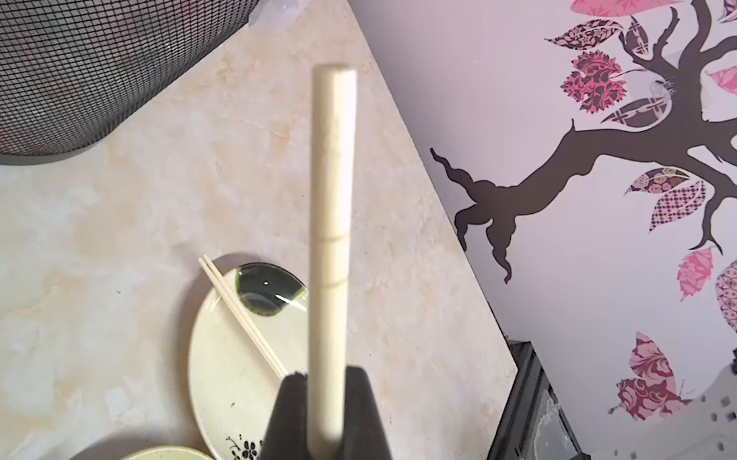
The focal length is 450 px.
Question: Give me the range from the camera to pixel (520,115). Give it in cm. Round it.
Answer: approx. 79 centimeters

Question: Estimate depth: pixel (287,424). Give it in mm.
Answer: approx. 83 millimeters

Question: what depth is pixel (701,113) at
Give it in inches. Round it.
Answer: approx. 27 inches

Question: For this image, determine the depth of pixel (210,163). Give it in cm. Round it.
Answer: approx. 40 centimeters

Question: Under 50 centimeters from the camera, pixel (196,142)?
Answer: yep

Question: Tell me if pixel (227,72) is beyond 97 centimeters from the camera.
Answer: nope

